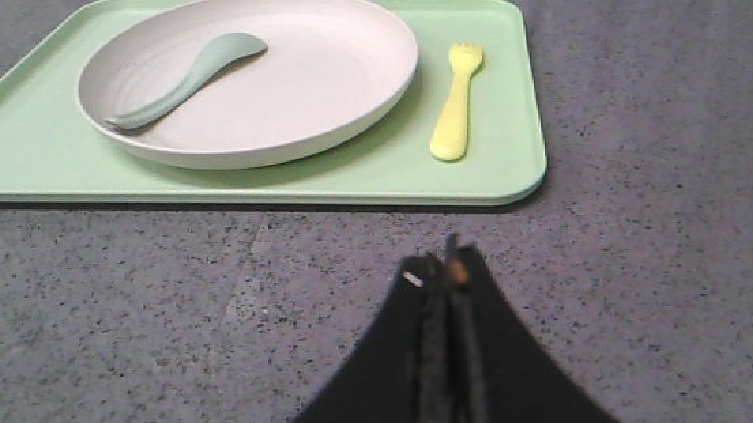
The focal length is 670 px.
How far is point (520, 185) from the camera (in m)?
0.382
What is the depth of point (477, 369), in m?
0.078
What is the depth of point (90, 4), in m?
0.582
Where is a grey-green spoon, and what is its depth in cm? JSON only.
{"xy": [226, 48], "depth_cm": 49.8}
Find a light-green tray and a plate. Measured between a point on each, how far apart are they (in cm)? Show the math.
Light-green tray: at (55, 161), depth ≈ 41.6 cm
Plate: at (335, 68), depth ≈ 50.6 cm
Difference across the image ≈ 17.2 cm
Depth difference = 50.6 − 41.6 = 9.0 cm
Distance = √(difference across the image² + depth difference²) = √(17.2² + 9.0²) = 19.4 cm
